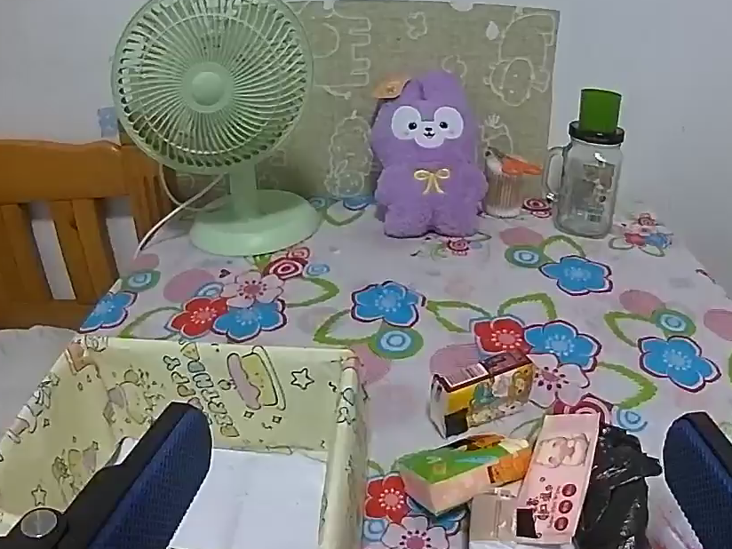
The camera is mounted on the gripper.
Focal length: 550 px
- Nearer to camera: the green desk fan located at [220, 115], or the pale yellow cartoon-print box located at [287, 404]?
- the pale yellow cartoon-print box
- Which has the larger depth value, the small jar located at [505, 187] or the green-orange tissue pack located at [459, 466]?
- the small jar
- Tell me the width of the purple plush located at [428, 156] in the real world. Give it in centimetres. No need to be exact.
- 14 cm
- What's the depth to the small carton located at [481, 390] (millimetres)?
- 373 mm
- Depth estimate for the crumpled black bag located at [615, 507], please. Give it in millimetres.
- 283 mm
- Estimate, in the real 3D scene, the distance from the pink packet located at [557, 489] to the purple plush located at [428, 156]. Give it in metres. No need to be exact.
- 0.46 m
